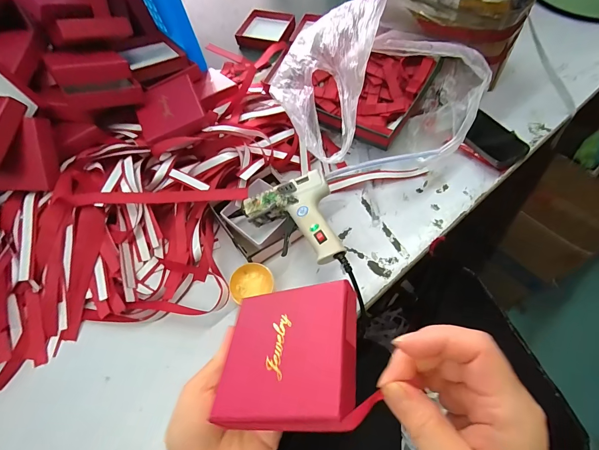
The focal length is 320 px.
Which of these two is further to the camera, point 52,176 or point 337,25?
point 52,176

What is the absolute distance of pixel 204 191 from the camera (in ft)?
1.42

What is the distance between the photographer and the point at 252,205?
0.41m

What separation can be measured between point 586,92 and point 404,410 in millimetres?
638

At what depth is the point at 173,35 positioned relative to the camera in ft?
1.81

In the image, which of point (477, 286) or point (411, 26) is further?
point (477, 286)

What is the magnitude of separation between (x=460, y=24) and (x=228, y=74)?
38.9cm

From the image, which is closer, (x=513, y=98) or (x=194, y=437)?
(x=194, y=437)

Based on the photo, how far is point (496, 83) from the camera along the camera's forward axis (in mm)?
550

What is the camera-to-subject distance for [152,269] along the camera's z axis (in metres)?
0.43

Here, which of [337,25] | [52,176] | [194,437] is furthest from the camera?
[52,176]

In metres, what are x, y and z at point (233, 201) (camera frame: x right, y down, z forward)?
(-0.084, -0.029, 0.424)

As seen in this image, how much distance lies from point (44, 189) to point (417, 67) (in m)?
0.55

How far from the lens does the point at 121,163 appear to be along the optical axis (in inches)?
17.73

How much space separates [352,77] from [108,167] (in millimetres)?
345

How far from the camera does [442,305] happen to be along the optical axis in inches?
29.77

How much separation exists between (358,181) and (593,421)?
3.973 ft

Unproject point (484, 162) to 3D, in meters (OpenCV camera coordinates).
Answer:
(0.274, -0.091, 0.464)

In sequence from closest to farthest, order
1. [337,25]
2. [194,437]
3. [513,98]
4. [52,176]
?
[194,437], [337,25], [52,176], [513,98]

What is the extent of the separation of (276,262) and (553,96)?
515 millimetres

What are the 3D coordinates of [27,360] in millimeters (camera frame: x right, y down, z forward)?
(-316, 159, 383)

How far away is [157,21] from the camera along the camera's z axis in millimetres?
542

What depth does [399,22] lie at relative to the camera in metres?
0.48
